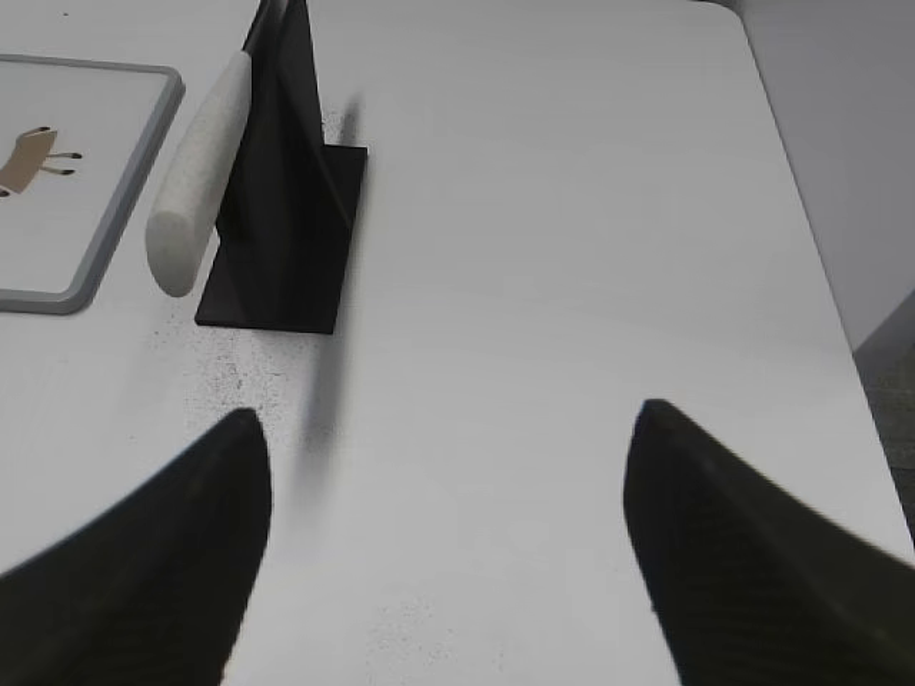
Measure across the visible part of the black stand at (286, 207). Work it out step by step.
Real span ≈ 16.9 cm
Edges: (265, 327), (312, 61)
Span in the image = √((312 - 265)² + (327 - 61)²) = 270 px
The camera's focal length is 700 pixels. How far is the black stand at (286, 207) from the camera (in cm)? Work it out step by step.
Distance = focal length × real span / span in the image = 700 × 16.9 / 270 = 43.8 cm
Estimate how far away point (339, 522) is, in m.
0.343
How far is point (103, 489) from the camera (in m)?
0.345
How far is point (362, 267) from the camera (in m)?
0.436
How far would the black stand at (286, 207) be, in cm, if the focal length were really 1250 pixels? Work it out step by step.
Distance = focal length × real span / span in the image = 1250 × 16.9 / 270 = 78.2 cm
